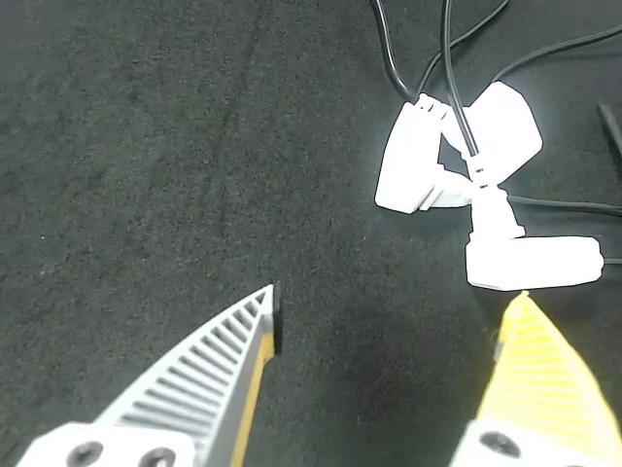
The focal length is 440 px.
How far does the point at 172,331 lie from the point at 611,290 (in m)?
0.206

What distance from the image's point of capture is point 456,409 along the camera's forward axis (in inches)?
7.29

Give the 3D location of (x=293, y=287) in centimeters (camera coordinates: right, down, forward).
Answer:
(-0.3, 2.7, 20.1)

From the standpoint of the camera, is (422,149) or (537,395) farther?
(422,149)

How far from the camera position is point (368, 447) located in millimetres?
177

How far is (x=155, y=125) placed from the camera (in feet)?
0.757

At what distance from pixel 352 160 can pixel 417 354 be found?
0.332 ft

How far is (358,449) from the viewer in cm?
17.6

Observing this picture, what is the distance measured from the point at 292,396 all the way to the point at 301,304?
0.039 m

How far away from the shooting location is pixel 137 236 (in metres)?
0.205

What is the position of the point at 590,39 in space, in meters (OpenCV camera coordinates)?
(0.185, -0.121, 0.282)

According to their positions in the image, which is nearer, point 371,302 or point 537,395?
point 537,395

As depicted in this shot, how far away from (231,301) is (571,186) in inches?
7.35

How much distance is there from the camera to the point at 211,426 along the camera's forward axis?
8.1 cm

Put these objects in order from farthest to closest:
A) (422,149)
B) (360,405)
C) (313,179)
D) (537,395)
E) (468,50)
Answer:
(468,50) → (313,179) → (422,149) → (360,405) → (537,395)

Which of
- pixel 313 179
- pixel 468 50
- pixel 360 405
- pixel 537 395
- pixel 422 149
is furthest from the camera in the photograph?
pixel 468 50

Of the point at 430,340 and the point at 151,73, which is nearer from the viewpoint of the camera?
the point at 430,340

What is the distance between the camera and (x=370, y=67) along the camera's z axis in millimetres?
259

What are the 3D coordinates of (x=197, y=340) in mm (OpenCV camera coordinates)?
(-23, 25, 101)

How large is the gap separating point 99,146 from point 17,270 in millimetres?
70

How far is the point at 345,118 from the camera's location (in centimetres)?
24.2

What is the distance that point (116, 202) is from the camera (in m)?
0.211

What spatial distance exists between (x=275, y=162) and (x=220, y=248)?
54 millimetres
